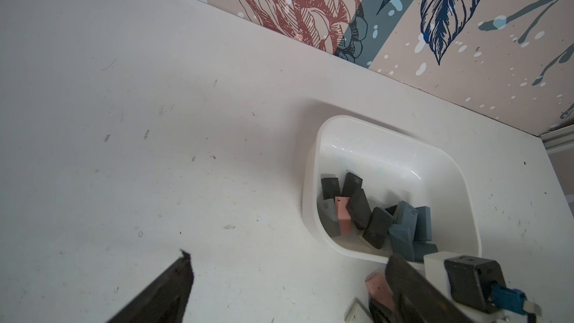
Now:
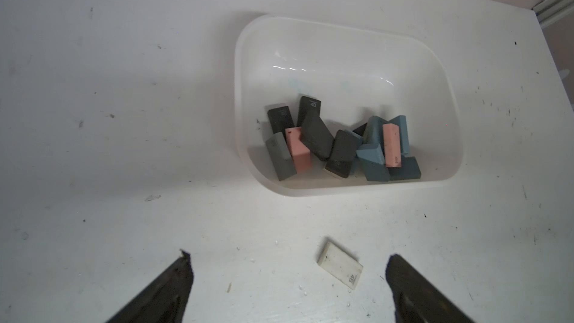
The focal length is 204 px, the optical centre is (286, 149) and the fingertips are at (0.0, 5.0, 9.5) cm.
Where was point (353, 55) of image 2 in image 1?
[391, 150]
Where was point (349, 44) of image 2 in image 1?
[391, 143]
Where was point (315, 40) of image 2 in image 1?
[367, 135]
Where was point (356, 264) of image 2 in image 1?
out of view
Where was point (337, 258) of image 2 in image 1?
[363, 321]
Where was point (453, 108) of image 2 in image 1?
[470, 210]
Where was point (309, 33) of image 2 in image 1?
[364, 131]
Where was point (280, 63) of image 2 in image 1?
[335, 143]
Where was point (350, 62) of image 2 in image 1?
[388, 154]
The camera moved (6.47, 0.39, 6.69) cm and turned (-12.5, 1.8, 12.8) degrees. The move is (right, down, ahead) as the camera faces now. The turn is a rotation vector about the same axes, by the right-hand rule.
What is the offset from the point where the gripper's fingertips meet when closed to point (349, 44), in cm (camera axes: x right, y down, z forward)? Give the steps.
In image 1: (391, 143)
Lens distortion: small, but non-square pixels can throw off triangulation
Depth ≈ 23.5 cm
Right of the camera ≈ 7.3 cm
Down from the camera ≈ -11.3 cm
Offset = (right, down, depth) - fingertips = (7.3, -11.3, 23.5) - (0.0, 5.0, 9.5) = (7.3, -16.3, 14.0) cm
Between the fingers? no
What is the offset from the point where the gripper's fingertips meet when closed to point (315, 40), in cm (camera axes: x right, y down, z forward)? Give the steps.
In image 1: (367, 135)
Lens distortion: small
Corrected for the turn = (367, 135) rotated by (12.5, -1.8, -12.8) degrees = (353, 72)
Parallax in x = 353 - 315 = 38 px
Pixels from centre = 353 - 286 = 67 px
Depth = (focal length * move right - pixels from centre * move ahead) / parallax = (204 * 6.47 - 67 * 6.69) / 38 = (1319.88 - 448.23) / 38 = 871.65 / 38 = 22.9 cm
Right of the camera ≈ 3.2 cm
Down from the camera ≈ -11.5 cm
Offset = (right, down, depth) - fingertips = (3.2, -11.5, 22.9) - (0.0, 5.0, 9.5) = (3.2, -16.5, 13.4) cm
Between the fingers? no
